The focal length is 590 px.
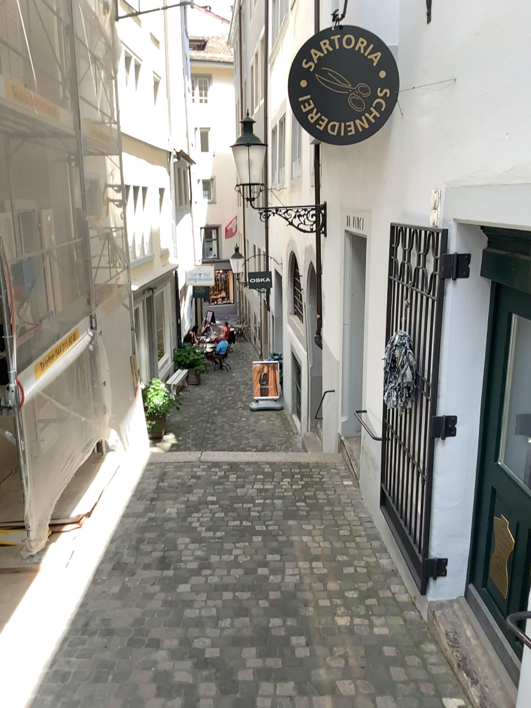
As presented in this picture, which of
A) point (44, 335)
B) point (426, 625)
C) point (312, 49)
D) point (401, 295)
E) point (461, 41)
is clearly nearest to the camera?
point (461, 41)

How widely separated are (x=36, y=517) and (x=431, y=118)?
12.2 ft

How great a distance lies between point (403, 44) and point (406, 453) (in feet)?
8.16

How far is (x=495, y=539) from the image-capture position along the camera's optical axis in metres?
3.00

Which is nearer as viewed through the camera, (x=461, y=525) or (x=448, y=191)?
(x=448, y=191)

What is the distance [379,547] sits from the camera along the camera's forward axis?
442cm

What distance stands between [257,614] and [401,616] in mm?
852

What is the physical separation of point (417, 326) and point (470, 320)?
0.44 metres

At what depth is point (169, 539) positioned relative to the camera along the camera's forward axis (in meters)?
4.59

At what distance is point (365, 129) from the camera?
321 cm

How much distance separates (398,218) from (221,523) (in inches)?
110

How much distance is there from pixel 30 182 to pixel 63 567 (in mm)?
2706

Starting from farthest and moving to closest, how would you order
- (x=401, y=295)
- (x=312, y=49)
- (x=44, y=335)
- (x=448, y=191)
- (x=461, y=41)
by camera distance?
(x=44, y=335) → (x=401, y=295) → (x=312, y=49) → (x=448, y=191) → (x=461, y=41)

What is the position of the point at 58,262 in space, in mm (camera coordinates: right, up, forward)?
(-1678, 718, 4758)

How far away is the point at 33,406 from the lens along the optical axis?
4.17 meters

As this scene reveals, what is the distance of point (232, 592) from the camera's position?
3816 millimetres

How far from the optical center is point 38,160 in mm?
4309

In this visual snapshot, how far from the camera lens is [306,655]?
3.14m

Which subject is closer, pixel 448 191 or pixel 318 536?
pixel 448 191

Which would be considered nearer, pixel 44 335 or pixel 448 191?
pixel 448 191

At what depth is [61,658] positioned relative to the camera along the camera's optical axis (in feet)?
10.2

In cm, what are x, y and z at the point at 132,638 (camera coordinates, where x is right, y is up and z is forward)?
(-75, -160, 329)

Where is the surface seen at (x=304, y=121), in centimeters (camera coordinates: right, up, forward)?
(21, 126, 323)
